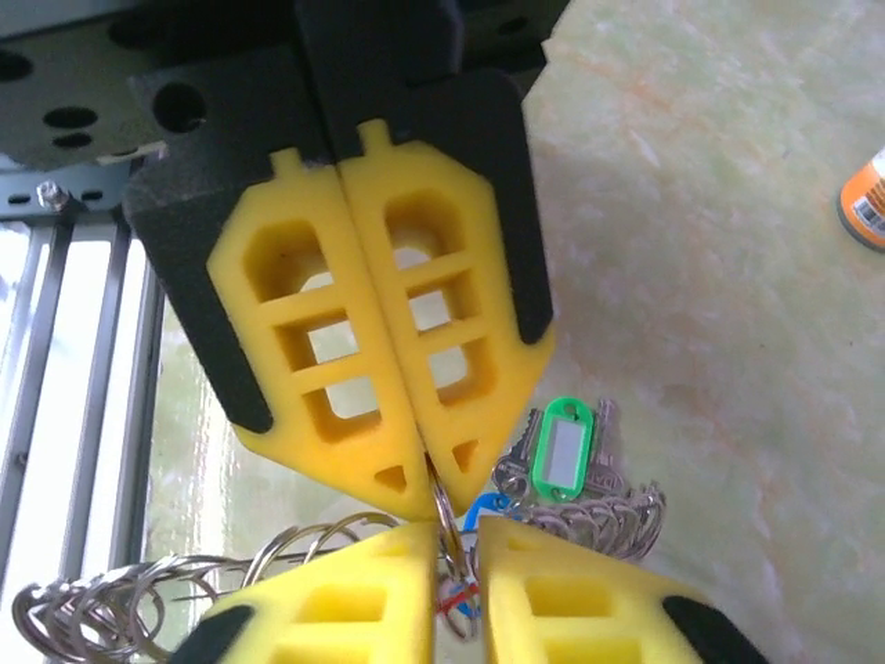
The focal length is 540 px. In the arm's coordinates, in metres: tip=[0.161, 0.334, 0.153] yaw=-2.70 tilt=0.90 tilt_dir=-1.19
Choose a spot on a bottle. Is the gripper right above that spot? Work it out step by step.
Bottle: at (862, 199)
Spot straight below the gripper: (432, 579)
Offset right in the image ~ 0.233 m
Offset up in the image ~ 0.180 m
Image right, in the arm's axes = (cos(yaw), sin(yaw)) = (cos(-2.70), sin(-2.70)) = (-0.904, -0.427)
Image up, in the arm's axes = (-sin(yaw), cos(yaw)) = (0.427, -0.904)
Move = offset right * image right + offset up * image up = 0.233 * (-0.904, -0.427) + 0.180 * (0.427, -0.904) = (-0.134, -0.262) m
Goal = tip + move = (0.161, 0.334) + (-0.134, -0.262) = (0.027, 0.072) m
Length of the move = sqrt((-0.134)**2 + (-0.262)**2) = 0.294 m
Lined up (within 0.02 m)? 0.294 >= 0.02, so no
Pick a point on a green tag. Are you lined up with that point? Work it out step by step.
Green tag: at (563, 450)
Spot straight below the gripper: (432, 579)
Offset right in the image ~ 0.054 m
Offset up in the image ~ 0.047 m
Image right, in the arm's axes = (cos(yaw), sin(yaw)) = (cos(-2.70), sin(-2.70)) = (-0.904, -0.427)
Image up, in the arm's axes = (-sin(yaw), cos(yaw)) = (0.427, -0.904)
Move = offset right * image right + offset up * image up = 0.054 * (-0.904, -0.427) + 0.047 * (0.427, -0.904) = (-0.029, -0.066) m
Goal = tip + move = (0.161, 0.334) + (-0.029, -0.066) = (0.132, 0.268) m
Length of the move = sqrt((-0.029)**2 + (-0.066)**2) = 0.072 m
Lined up (within 0.02 m)? 0.072 >= 0.02, so no
